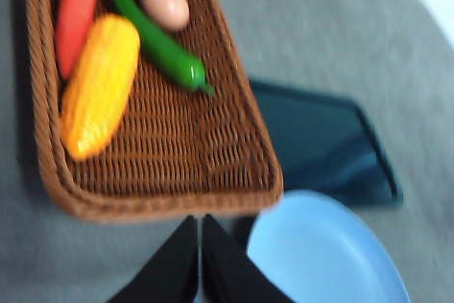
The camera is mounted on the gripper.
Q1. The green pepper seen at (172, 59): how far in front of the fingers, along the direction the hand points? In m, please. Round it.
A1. Approximately 0.30m

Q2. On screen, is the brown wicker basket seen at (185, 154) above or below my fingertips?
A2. Above

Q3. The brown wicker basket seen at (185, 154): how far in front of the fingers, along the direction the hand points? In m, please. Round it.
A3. Approximately 0.26m

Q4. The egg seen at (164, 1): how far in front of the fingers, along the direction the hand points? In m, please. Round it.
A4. Approximately 0.36m

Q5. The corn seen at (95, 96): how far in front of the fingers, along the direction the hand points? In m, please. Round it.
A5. Approximately 0.20m

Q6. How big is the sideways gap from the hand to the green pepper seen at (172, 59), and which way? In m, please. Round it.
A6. 0.03m to the left

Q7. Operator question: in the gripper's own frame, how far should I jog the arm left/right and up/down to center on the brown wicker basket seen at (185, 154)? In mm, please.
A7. 14mm to the left, then 98mm down

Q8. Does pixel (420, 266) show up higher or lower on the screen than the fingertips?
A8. Lower

